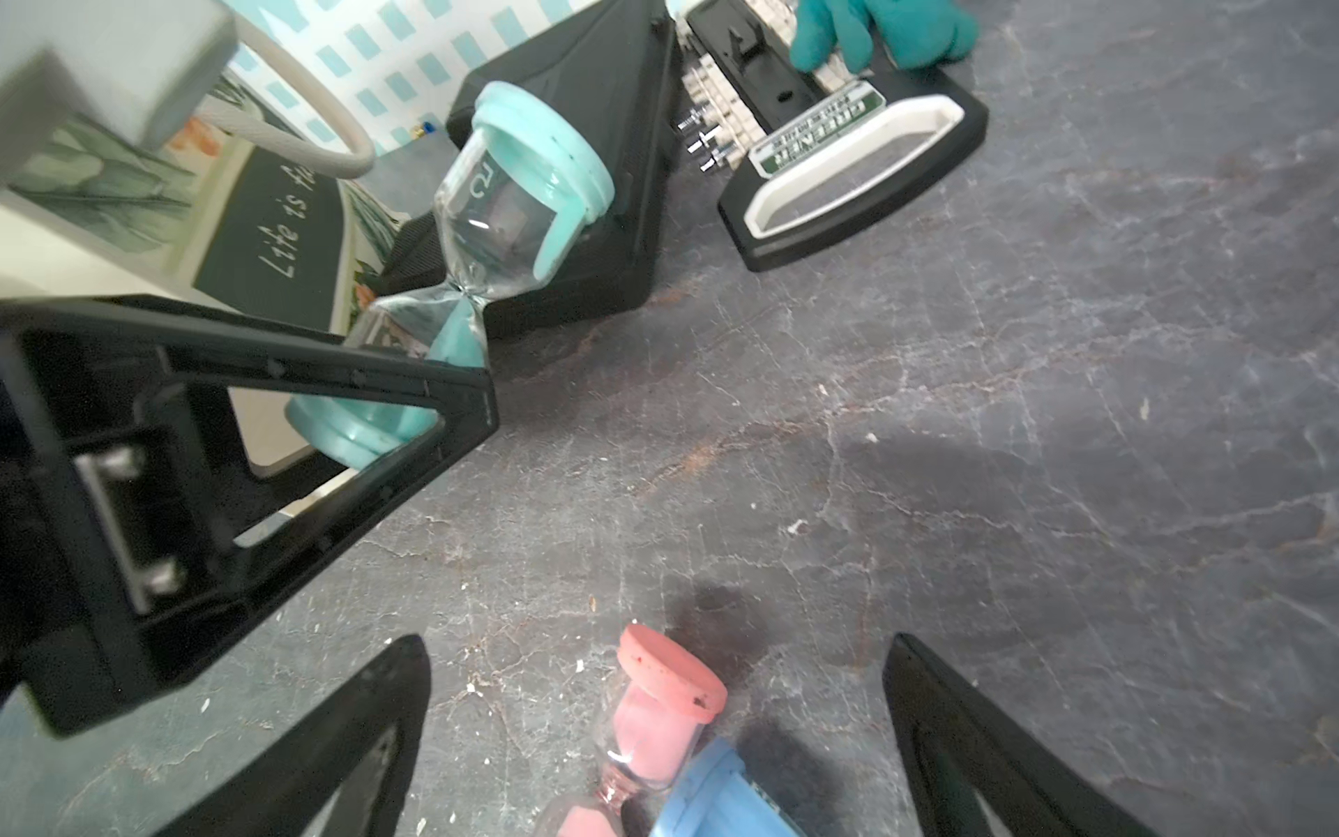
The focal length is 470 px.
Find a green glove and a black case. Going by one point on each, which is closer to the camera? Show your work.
Green glove: pixel (927, 30), depth ≈ 24.5 cm
Black case: pixel (602, 65), depth ≈ 30.2 cm
Compare the depths: 24.5 < 30.2
Closer: green glove
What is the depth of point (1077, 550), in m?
0.154
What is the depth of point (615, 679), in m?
0.204
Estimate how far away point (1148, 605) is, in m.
0.142
